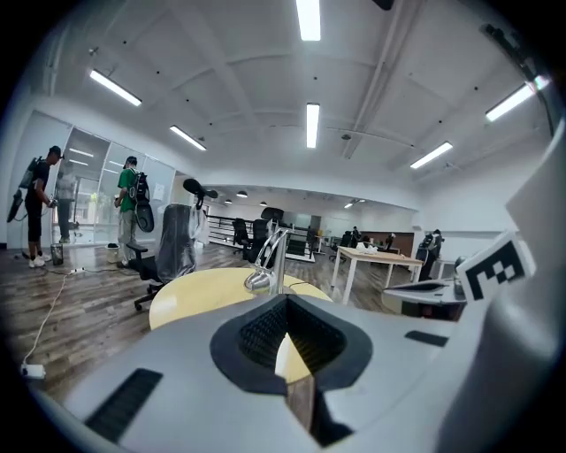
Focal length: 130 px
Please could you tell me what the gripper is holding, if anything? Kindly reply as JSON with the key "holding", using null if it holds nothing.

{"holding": null}

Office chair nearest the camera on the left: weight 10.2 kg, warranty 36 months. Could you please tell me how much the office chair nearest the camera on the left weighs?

The office chair weighs 10.2 kg.

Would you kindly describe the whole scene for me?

This is a wide fisheye view of a bright, open office-like room with white walls and long ceiling lights. A yellow table with a shiny metallic object on it is just ahead, with office chairs and other tables beyond. A few people are standing on the left, some of them wearing backpack-like gear.

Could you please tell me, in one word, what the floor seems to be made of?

Wood

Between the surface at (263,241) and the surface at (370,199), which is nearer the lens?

The surface at (263,241).

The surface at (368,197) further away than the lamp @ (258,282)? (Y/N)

Y.

